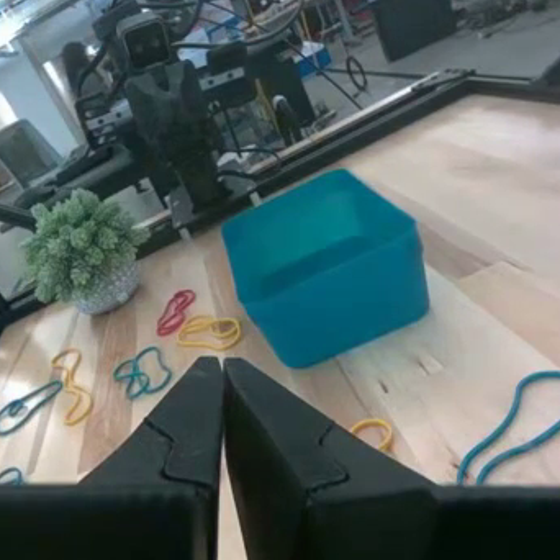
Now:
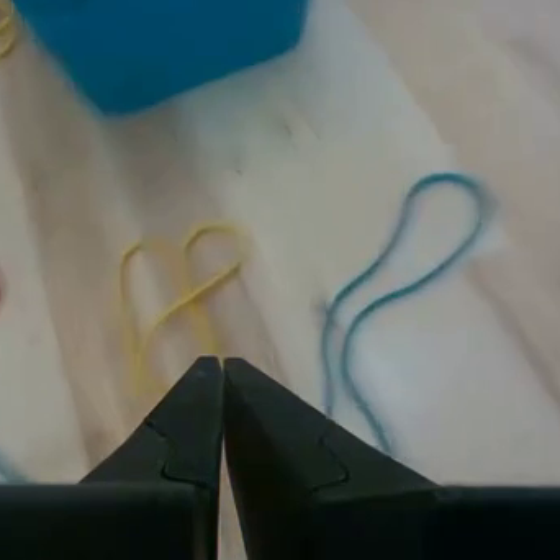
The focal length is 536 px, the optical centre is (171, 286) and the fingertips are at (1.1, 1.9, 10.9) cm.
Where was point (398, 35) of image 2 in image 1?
[499, 302]
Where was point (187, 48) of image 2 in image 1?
[344, 318]
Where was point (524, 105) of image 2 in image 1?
out of view
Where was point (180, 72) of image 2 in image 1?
[342, 335]
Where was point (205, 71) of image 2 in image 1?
[360, 334]
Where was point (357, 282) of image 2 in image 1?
[483, 448]
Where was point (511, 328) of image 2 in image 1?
out of view
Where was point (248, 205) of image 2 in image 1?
[393, 409]
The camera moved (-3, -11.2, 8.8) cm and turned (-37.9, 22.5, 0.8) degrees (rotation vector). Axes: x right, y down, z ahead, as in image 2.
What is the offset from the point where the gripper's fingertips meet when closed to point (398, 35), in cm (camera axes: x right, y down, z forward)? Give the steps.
In image 1: (499, 302)
Lens distortion: small
Corrected for the turn = (499, 302) rotated by (37.9, -22.5, -0.8) degrees = (286, -83)
Shift in y = -83 - 35 = -118 px
Pixels from centre = -83 - 286 = -369 px
Depth = (focal length × move down - pixels from centre × move ahead) / shift = (536 × (-11.2) - (-369) × 8.8) / (-118) = (-6003.2 - (-3247.2)) / (-118) = -2756 / (-118) = 23.4 cm
Right of the camera ≈ 10.0 cm
Down from the camera ≈ -11.0 cm
Offset = (right, down, depth) - fingertips = (10.0, -11.0, 23.4) - (1.1, 1.9, 10.9) = (8.9, -12.9, 12.5) cm
If I closed now, would that point be between the fingertips? no
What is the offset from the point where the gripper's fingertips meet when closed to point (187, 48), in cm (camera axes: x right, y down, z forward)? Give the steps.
In image 1: (344, 318)
Lens distortion: small
Corrected for the turn = (344, 318) rotated by (37.9, -22.5, -0.8) degrees = (130, -80)
Shift in y = -80 - 48 = -128 px
Pixels from centre = -80 - 286 = -366 px
Depth = (focal length × move down - pixels from centre × move ahead) / shift = (536 × (-11.2) - (-366) × 8.8) / (-128) = (-6003.2 - (-3220.8)) / (-128) = -2782.4 / (-128) = 21.7 cm
Right of the camera = (x - centre x) × depth / focal length = (187 - 171) × 21.7 / 536 = 0.6 cm
Down from the camera = (y - centre y) × depth / focal length = (48 - 286) × 21.7 / 536 = -9.6 cm
Offset = (right, down, depth) - fingertips = (0.6, -9.6, 21.7) - (1.1, 1.9, 10.9) = (-0.5, -11.5, 10.8) cm
If I closed now, would that point be between the fingertips? no
